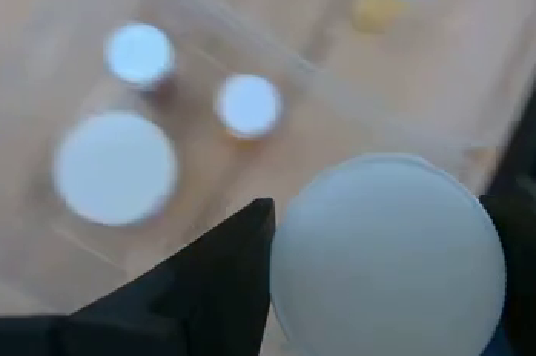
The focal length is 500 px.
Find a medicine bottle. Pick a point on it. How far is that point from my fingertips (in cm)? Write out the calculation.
Where the fingertips would meet: pixel (374, 219), depth ≈ 11.0 cm
Medicine bottle: pixel (389, 273), depth ≈ 8.9 cm
Ahead = object depth - fingertip depth = 8.9 - 11.0 = -2.1 cm
Right of the fingertips ≈ 0.1 cm
Down from the fingertips ≈ 0.6 cm
Distance = √(ahead² + right² + down²) = √((-2.1)² + 0.1² + 0.6²) = 2.2 cm
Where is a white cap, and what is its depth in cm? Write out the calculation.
Pixel: (292, 289)
Opposite edges: (271, 276), (506, 276)
Size in the image = 506 - 271 = 235 px
Real size ≈ 4.3 cm
Depth = focal length × real size / size in the image = 500 × 4.3 / 235 = 9.1 cm
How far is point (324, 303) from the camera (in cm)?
8.9
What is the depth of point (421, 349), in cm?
8.7
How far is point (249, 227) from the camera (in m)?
0.088
